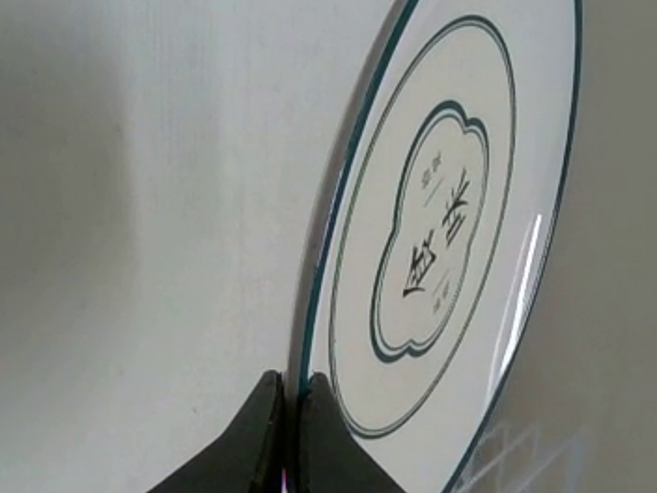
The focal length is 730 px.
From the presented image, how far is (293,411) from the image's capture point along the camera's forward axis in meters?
0.120

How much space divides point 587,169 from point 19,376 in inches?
18.86

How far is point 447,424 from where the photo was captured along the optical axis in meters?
0.237

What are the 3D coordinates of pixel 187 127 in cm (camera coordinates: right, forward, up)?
(-6.9, 36.6, 5.8)

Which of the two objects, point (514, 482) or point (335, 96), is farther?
point (514, 482)

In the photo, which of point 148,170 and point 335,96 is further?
point 335,96

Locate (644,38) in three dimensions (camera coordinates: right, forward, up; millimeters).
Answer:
(242, 569, 158)

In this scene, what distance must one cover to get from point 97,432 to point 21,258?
0.326 feet

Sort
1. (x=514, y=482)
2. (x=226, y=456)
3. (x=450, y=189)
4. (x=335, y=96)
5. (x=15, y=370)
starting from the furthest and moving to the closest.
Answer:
(x=514, y=482) → (x=335, y=96) → (x=15, y=370) → (x=450, y=189) → (x=226, y=456)

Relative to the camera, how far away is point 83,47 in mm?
312

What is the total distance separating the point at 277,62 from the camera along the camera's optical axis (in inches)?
16.05

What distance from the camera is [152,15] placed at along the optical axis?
33.7 centimetres

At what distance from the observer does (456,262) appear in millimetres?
220

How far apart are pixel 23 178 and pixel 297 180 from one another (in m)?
0.177

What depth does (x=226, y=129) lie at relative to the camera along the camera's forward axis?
0.387m

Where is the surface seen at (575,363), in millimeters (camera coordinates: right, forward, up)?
(226, 659, -106)

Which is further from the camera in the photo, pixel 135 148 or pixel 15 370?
pixel 135 148

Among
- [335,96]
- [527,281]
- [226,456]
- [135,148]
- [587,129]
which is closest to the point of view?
[226,456]

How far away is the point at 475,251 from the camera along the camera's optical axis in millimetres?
231

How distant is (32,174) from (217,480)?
0.248 meters

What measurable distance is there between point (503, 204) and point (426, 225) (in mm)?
56

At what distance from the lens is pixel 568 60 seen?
238mm

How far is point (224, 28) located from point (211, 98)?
3.4 centimetres
